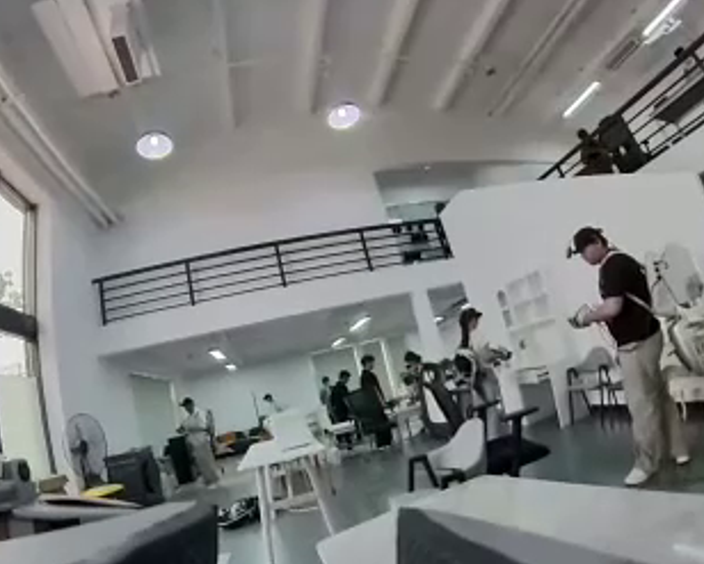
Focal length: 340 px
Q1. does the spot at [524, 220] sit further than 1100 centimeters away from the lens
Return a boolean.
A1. False

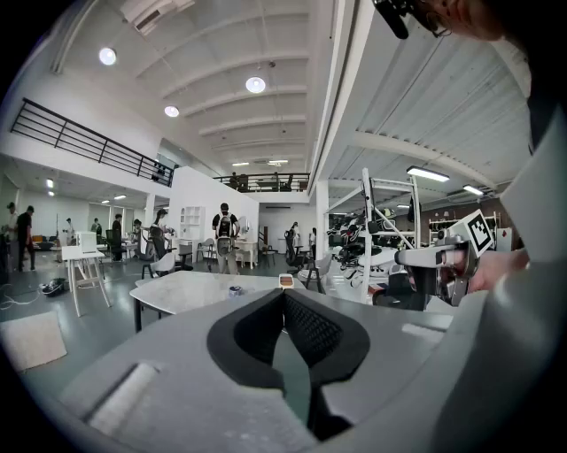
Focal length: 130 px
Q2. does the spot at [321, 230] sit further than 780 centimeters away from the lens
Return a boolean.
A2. False

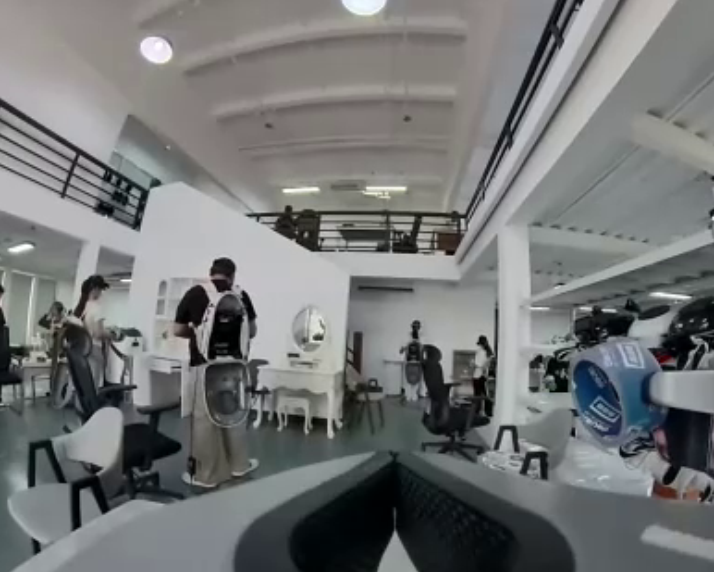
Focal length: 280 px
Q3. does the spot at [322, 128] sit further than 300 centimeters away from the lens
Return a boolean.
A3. True

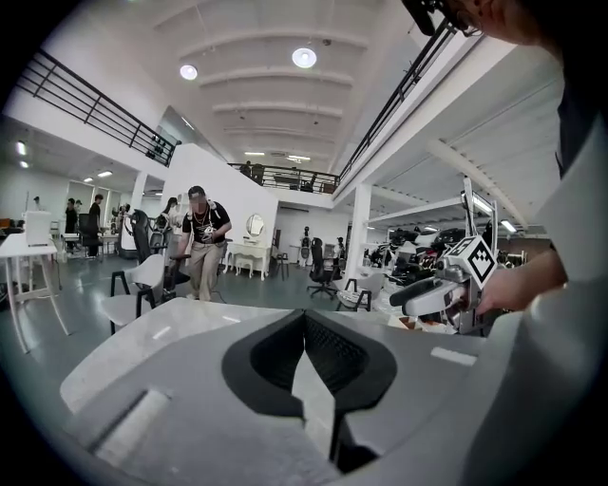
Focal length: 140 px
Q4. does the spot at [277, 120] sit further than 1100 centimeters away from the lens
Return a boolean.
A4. False

